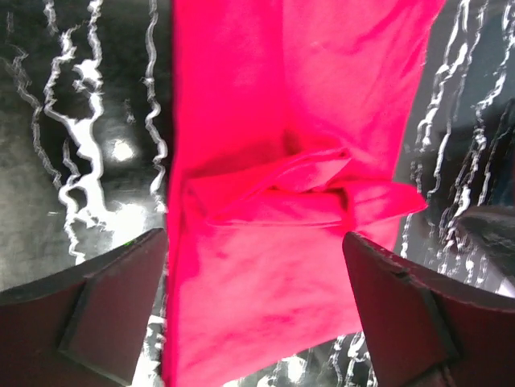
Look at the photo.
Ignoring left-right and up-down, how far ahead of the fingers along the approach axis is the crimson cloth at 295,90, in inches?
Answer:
~4.1 in
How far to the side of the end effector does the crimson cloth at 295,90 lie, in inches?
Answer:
Right by 1.0 in
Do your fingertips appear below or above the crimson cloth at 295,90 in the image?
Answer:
Below
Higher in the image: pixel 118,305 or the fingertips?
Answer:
The fingertips
